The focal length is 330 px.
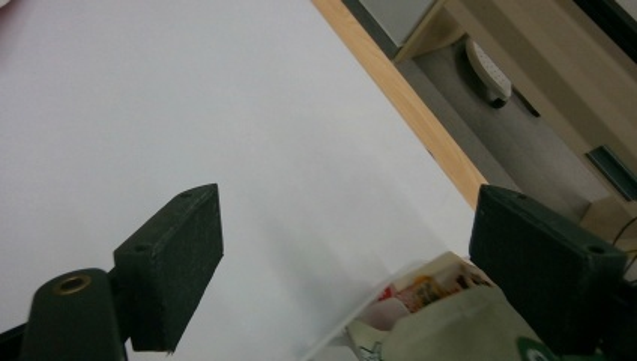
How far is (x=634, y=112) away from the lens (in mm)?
1019

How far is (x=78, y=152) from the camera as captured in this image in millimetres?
248

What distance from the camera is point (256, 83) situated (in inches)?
13.73

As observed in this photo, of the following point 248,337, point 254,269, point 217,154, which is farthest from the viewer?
point 217,154

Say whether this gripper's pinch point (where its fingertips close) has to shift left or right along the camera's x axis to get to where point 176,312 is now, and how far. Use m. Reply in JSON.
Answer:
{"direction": "left", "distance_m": 0.040}

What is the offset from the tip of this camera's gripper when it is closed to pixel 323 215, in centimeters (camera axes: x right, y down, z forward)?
(-0.3, 2.7, 19.4)

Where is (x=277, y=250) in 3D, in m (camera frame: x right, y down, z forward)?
(-0.034, 0.059, 0.274)

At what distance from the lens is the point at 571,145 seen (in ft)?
3.851

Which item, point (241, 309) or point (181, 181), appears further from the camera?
point (181, 181)

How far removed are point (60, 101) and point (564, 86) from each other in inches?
54.92

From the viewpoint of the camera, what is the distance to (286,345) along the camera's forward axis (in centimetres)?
24.3

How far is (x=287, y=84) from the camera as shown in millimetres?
366

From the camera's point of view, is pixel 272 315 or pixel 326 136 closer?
pixel 272 315

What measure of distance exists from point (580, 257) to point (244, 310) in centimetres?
22.4

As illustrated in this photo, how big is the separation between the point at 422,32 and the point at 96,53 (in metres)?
1.431

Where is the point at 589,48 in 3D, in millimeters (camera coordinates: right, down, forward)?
(872, -421, 1040)

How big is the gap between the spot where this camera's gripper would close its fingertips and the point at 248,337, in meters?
0.175

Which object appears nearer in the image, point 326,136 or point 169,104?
point 169,104

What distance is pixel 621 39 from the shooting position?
2.421ft

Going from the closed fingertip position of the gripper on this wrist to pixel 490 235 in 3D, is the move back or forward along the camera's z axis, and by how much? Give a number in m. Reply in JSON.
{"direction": "back", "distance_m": 0.023}

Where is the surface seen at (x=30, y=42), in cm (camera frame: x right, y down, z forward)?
(-24.1, -11.5, 27.3)

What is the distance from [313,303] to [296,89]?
8.97 inches

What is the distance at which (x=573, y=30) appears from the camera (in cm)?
105.3

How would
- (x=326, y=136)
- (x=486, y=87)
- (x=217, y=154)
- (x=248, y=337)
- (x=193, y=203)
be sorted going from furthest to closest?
(x=486, y=87) → (x=326, y=136) → (x=217, y=154) → (x=248, y=337) → (x=193, y=203)

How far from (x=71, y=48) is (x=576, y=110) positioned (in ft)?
4.597

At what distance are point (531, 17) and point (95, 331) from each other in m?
1.447

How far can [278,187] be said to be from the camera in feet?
0.990
